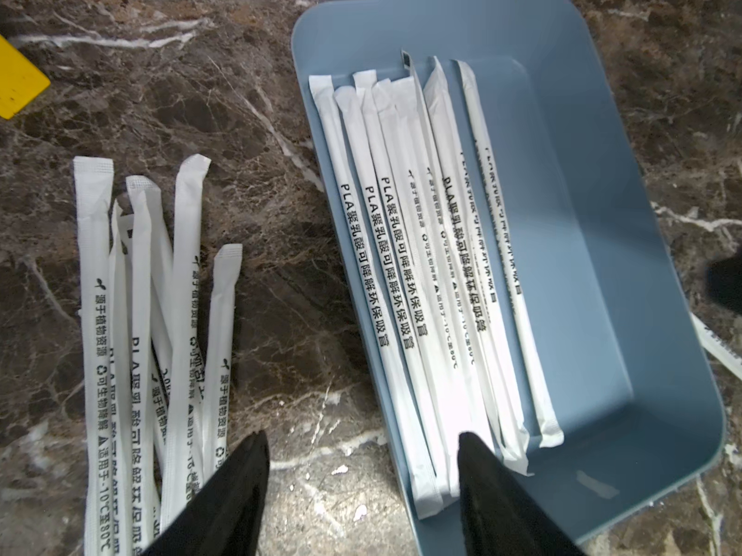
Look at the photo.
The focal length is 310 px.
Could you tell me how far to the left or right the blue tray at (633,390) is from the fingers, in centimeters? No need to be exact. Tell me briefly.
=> About 18 cm right, I think.
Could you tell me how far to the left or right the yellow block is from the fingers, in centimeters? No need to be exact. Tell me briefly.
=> About 18 cm left, I think.
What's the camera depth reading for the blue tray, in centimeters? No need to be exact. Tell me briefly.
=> It's roughly 21 cm from the lens.
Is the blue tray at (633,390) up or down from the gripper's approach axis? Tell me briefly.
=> Move down.
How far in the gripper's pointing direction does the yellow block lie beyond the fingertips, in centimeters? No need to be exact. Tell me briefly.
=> 12 cm from the fingertips.
